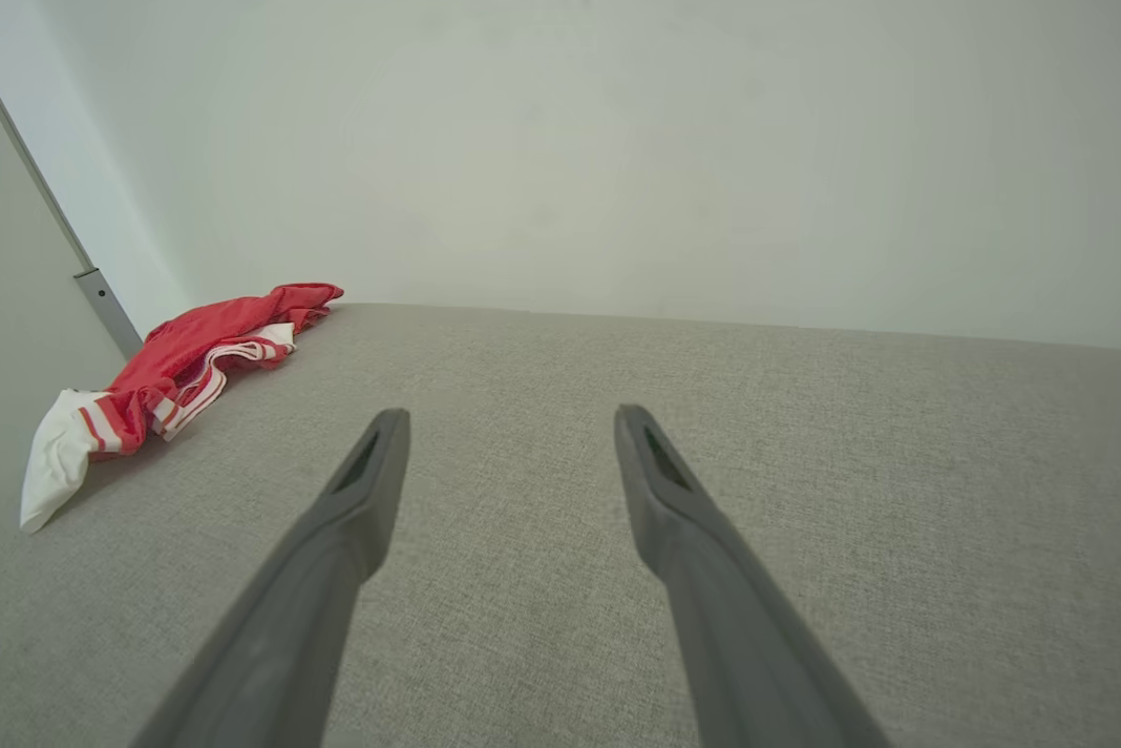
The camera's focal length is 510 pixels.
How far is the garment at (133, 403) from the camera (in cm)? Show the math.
Actual span ≈ 30.1 cm
Opposite edges: (24, 478), (310, 283)
Apparent span = sqrt((310 - 24)^2 + (478 - 283)^2) = 346 px
Distance from the camera = focal length * actual span / apparent span = 510 * 30.1 / 346 = 44.4 cm
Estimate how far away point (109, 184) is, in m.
0.965
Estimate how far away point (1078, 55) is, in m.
0.343
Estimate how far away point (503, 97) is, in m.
0.553
